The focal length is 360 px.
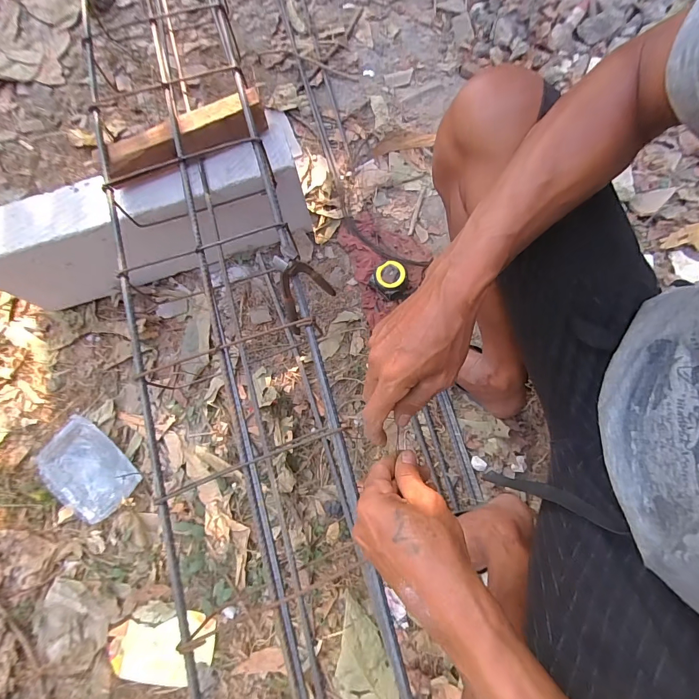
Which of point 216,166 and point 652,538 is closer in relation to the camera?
point 652,538

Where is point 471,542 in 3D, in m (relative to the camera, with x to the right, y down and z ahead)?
(0.184, 0.292, 0.549)

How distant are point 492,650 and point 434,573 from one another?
0.171 feet

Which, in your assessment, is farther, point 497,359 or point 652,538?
point 497,359

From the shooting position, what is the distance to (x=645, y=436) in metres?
0.33

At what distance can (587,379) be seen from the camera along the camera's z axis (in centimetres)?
41.9

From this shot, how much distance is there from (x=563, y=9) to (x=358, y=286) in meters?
0.82

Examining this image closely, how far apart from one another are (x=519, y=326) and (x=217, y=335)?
1.268 ft

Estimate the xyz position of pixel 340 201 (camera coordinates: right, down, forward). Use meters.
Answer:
(-0.019, -0.322, 0.791)

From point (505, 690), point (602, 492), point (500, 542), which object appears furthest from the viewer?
point (500, 542)

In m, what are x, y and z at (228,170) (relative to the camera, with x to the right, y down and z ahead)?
(-0.202, -0.298, 0.605)

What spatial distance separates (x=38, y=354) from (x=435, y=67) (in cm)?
110.2

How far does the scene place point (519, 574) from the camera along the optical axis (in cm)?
46.1

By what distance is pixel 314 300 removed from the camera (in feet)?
2.48

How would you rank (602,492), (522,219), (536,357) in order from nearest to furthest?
(522,219) → (602,492) → (536,357)

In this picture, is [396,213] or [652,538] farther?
[396,213]

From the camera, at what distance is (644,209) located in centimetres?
73.6

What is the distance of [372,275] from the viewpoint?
28.47 inches

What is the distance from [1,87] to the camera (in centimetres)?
84.3

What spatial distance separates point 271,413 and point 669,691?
578 mm

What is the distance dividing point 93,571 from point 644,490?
0.85 m

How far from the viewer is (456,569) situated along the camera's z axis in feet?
0.84

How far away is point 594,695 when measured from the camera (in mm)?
277
